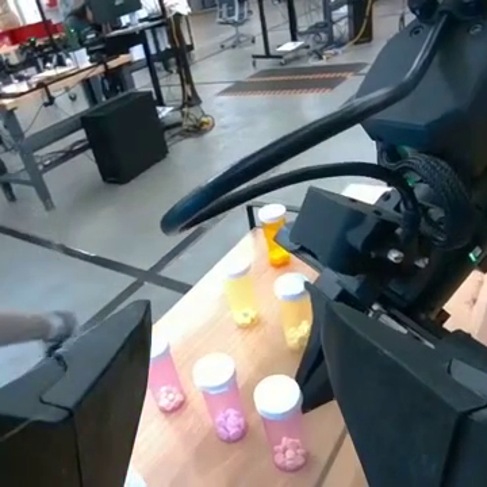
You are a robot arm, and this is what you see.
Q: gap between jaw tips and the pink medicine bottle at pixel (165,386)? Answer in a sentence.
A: The fingertips are 22.8 centimeters from the pink medicine bottle at pixel (165,386).
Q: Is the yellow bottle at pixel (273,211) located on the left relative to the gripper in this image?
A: No
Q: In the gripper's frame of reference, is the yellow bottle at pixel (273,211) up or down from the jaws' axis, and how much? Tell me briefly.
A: The gripper should go 6.0 centimeters down.
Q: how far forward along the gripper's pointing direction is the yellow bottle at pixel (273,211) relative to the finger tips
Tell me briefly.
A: About 32.2 centimeters, forward only.
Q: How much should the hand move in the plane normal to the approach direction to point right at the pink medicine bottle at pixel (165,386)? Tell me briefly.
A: Move 4.0 centimeters left and 14.9 centimeters down.
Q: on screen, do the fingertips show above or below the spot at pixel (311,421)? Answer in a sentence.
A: In the shot, the fingertips are above the spot at pixel (311,421).
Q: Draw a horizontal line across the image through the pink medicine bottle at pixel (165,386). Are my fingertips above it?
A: Yes.
